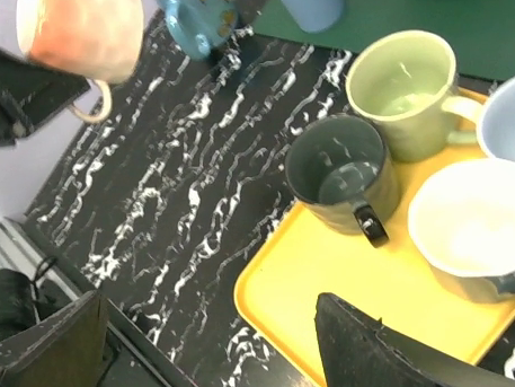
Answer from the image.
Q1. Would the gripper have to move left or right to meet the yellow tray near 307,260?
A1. right

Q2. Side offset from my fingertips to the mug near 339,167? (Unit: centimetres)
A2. 12.8 cm right

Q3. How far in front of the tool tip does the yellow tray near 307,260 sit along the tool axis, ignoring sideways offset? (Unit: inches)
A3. 7.9 in

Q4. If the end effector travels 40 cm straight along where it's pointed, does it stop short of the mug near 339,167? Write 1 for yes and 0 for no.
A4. 0

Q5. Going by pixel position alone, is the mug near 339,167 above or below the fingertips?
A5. above

